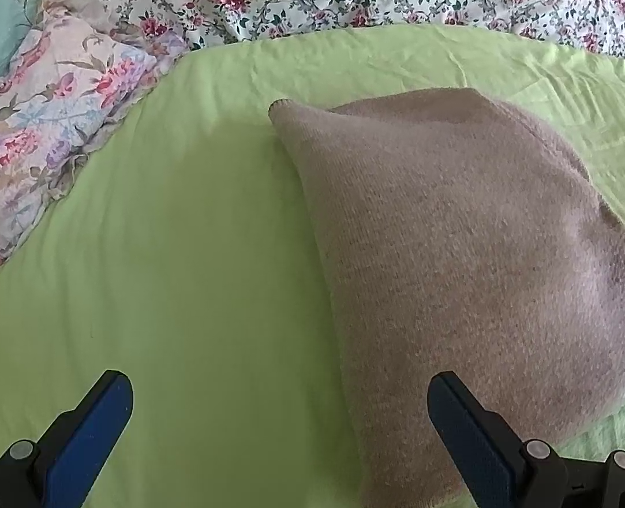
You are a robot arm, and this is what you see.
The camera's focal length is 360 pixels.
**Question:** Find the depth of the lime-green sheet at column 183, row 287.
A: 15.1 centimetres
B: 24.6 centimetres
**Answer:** B: 24.6 centimetres

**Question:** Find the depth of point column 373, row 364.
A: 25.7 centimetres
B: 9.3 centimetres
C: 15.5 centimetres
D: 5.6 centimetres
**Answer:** C: 15.5 centimetres

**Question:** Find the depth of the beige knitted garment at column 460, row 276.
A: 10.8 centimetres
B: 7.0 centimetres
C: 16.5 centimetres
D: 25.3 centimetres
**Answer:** C: 16.5 centimetres

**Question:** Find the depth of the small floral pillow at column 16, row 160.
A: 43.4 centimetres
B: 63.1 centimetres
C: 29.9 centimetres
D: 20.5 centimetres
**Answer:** C: 29.9 centimetres

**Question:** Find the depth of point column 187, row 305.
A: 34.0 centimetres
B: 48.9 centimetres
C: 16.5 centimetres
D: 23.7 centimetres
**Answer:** D: 23.7 centimetres

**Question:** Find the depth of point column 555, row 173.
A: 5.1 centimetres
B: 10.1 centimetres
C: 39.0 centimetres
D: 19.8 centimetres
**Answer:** D: 19.8 centimetres

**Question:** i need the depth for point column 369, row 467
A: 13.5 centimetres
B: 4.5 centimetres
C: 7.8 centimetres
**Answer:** A: 13.5 centimetres

